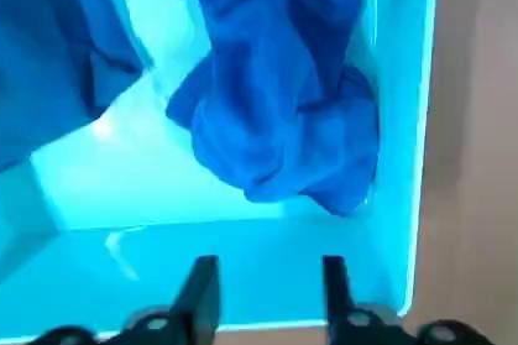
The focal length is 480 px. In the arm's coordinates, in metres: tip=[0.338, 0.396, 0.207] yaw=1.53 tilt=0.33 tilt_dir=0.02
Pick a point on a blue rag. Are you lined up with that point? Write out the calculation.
Blue rag: pixel (280, 118)
Going straight down, the gripper lands at: (279, 98)
Offset right in the image ≈ -0.001 m
Offset up in the image ≈ -0.012 m
Image right, in the arm's axes = (cos(yaw), sin(yaw)) = (cos(1.53), sin(1.53)) = (0.041, 0.999)
Image up, in the arm's axes = (-sin(yaw), cos(yaw)) = (-0.999, 0.041)
Move = offset right × image right + offset up × image up = -0.001 × (0.041, 0.999) + (-0.012) × (-0.999, 0.041) = (0.012, -0.001) m
Target = tip + move = (0.338, 0.396) + (0.012, -0.001) = (0.350, 0.395) m
Distance to move = √(0.012² + (-0.001)²) = 0.012 m
Lined up (within 0.02 m)? 0.012 < 0.02, so yes
